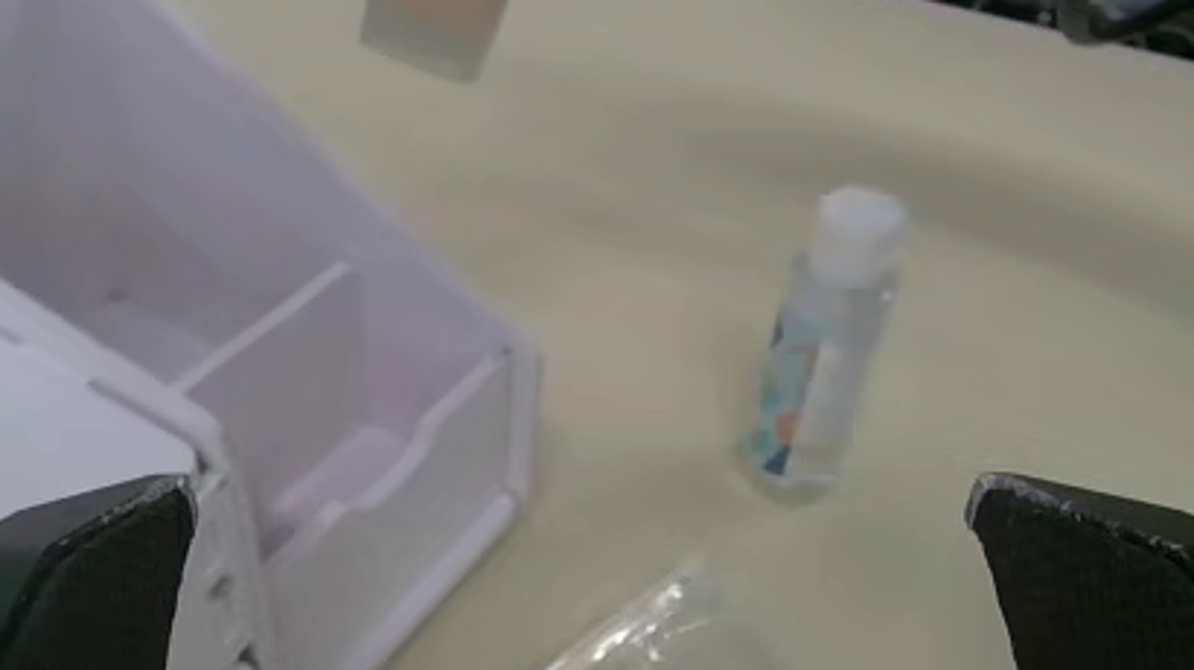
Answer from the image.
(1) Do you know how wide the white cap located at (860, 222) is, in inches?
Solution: 0.9 inches
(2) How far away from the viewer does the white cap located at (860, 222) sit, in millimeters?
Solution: 317 millimeters
